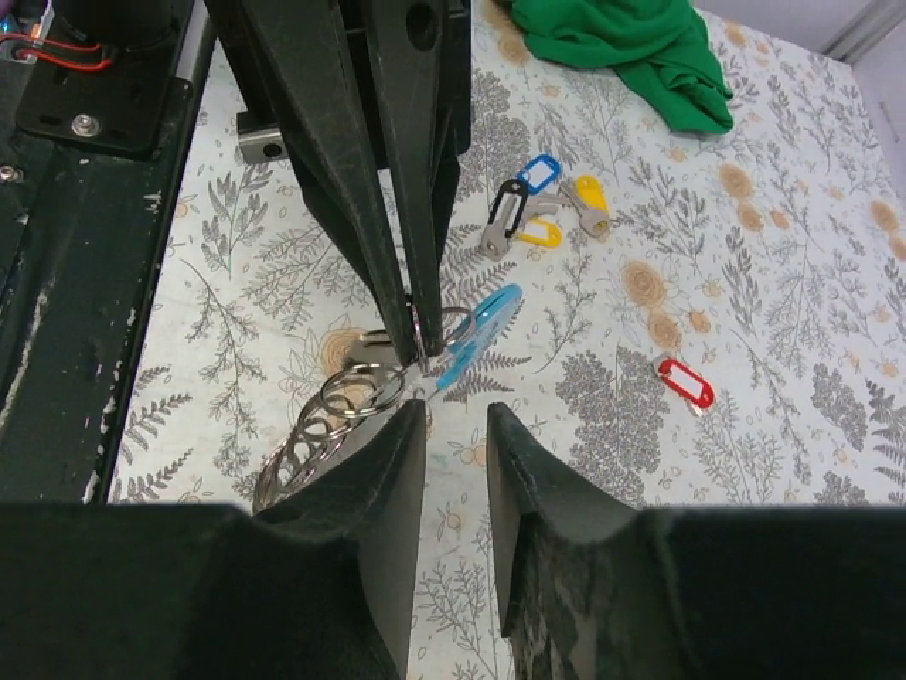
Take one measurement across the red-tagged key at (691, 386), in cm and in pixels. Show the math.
True span ≈ 5.1 cm
Edge pixels: (660, 361), (713, 404)
Apparent span = √((713 - 660)² + (404 - 361)²) = 68 px
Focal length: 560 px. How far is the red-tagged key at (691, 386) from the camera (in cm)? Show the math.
Depth = focal length × true span / apparent span = 560 × 5.1 / 68 = 42.0 cm
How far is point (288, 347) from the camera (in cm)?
32.4
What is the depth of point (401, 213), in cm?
14.0
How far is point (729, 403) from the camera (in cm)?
41.8
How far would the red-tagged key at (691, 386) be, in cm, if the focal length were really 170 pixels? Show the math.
Depth = focal length × true span / apparent span = 170 × 5.1 / 68 = 12.7 cm
